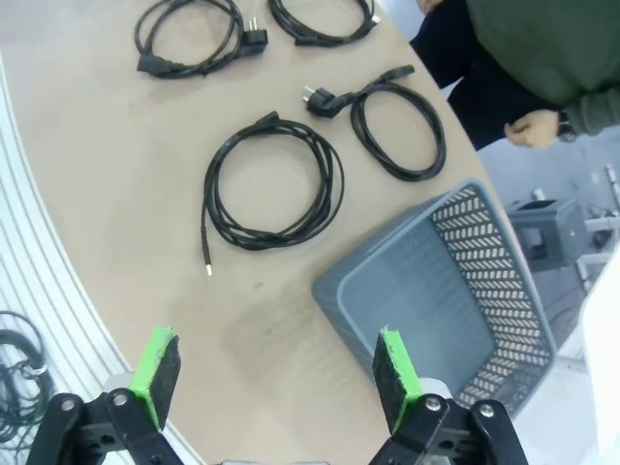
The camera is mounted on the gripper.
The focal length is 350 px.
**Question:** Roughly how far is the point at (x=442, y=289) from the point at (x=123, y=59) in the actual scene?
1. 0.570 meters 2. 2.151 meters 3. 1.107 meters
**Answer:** 1. 0.570 meters

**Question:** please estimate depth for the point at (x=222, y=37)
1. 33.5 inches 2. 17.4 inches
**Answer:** 2. 17.4 inches

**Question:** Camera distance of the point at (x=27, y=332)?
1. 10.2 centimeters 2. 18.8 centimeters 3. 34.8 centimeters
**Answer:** 3. 34.8 centimeters

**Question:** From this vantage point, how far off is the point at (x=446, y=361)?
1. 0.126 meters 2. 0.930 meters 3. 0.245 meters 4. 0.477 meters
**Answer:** 4. 0.477 meters

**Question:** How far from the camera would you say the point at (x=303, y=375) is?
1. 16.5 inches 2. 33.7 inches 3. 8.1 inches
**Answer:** 1. 16.5 inches

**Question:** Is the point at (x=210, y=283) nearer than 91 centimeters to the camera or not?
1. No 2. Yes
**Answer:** 2. Yes

